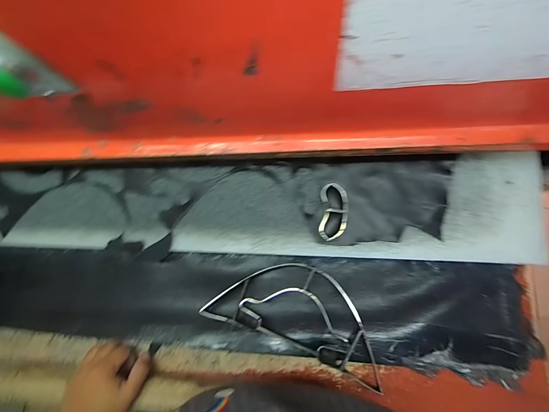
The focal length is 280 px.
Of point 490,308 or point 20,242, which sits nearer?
point 490,308

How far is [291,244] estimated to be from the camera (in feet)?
1.397

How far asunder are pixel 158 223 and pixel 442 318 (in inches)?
17.62

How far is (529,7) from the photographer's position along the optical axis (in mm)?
180

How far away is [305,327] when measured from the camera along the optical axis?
429 millimetres

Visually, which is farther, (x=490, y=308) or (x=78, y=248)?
(x=78, y=248)

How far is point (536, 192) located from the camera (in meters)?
0.389

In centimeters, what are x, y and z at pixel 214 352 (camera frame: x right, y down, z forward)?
(-9.1, 22.3, 43.1)

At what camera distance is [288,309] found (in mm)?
436

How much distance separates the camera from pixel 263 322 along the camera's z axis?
43.1 cm

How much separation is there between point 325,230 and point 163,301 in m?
0.287

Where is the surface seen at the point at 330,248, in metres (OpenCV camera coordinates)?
(0.084, 0.064, 0.420)

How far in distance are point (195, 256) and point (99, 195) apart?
7.50 inches

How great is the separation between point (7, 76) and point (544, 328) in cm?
194.2

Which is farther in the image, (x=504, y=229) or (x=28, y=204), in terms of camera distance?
(x=28, y=204)

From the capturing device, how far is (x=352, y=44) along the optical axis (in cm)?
21.4

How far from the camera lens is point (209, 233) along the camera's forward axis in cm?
44.3

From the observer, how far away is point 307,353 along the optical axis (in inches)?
16.01

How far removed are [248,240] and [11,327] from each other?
16.86 inches

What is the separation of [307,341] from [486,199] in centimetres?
32.7

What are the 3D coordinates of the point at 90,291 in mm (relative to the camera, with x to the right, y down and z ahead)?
(-313, 145, 482)
